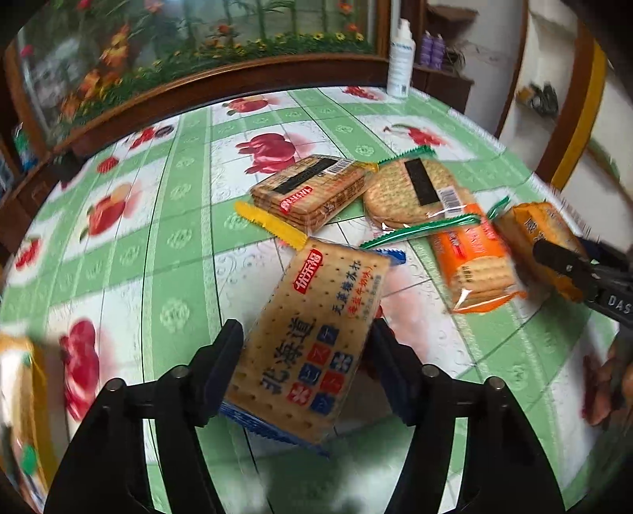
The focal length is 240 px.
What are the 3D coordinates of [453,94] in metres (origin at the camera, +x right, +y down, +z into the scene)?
(0.859, -0.946, 0.961)

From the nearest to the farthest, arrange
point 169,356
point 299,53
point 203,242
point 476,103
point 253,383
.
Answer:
1. point 253,383
2. point 169,356
3. point 203,242
4. point 299,53
5. point 476,103

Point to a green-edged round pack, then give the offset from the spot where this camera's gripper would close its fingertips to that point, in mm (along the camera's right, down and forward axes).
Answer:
[415, 194], offset (81, -82, 28)

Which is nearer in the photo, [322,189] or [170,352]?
[170,352]

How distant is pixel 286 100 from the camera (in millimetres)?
352

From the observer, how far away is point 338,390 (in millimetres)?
91

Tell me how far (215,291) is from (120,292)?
88 mm

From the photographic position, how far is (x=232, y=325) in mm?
107

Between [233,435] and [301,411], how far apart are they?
5.0 cm

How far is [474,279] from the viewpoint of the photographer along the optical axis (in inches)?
5.06

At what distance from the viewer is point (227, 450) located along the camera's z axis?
0.311ft

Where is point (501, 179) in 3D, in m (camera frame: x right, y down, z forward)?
(0.260, -0.104, 0.228)

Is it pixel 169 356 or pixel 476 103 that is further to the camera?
pixel 476 103

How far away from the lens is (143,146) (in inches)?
11.89

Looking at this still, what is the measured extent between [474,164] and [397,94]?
0.24 metres

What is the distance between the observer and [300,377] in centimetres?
9.7

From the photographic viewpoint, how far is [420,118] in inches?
12.53

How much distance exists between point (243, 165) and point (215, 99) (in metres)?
0.92

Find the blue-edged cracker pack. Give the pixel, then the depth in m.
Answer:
[317,336], 0.108 m
